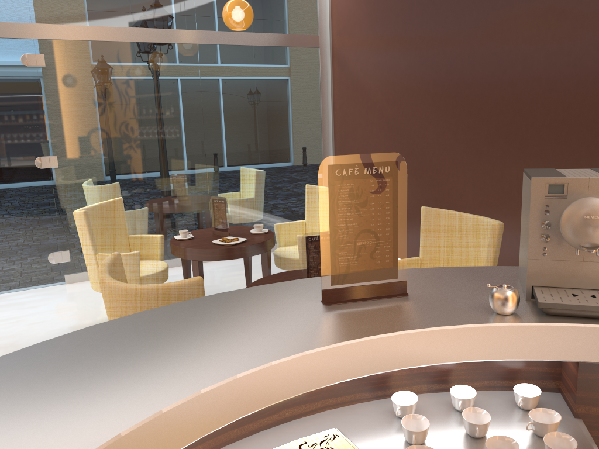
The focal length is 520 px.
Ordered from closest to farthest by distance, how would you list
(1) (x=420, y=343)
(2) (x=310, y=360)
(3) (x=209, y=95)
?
(2) (x=310, y=360), (1) (x=420, y=343), (3) (x=209, y=95)

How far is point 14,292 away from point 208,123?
2.72m

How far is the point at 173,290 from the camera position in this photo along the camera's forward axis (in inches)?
80.2

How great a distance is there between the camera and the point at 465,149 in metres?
4.51

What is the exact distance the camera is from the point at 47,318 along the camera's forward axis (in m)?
4.55

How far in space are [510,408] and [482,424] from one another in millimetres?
200

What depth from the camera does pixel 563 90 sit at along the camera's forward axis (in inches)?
136

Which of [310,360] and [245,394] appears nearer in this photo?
[245,394]

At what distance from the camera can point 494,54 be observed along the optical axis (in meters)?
4.07

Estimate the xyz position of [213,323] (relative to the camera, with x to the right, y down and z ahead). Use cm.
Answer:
(-22, 26, 135)

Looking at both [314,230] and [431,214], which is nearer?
[431,214]

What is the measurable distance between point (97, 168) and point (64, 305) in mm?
1502

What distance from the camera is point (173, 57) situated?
5.68 metres

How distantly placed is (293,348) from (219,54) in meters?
5.28

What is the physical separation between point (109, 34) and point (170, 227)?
84.2 inches

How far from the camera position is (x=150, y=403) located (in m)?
0.97

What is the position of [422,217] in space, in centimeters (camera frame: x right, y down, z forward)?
(82, -5, 348)

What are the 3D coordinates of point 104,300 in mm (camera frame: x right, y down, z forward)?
(-852, 333, 2265)

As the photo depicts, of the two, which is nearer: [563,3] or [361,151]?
[563,3]

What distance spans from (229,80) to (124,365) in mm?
5261

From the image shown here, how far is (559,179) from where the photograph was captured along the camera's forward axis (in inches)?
52.9

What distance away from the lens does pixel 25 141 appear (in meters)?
5.17

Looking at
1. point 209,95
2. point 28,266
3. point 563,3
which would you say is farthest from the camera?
point 209,95
